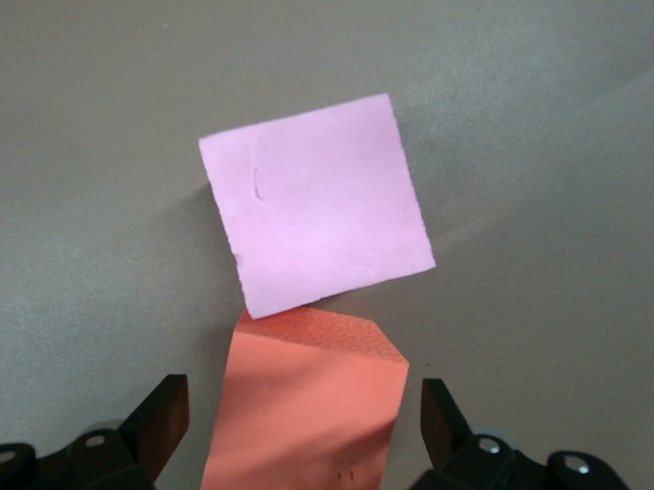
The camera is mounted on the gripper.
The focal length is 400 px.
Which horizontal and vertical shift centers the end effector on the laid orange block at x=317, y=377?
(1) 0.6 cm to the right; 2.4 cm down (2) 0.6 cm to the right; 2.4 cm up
2
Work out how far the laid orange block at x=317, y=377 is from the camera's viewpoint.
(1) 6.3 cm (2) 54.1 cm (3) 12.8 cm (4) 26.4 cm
3
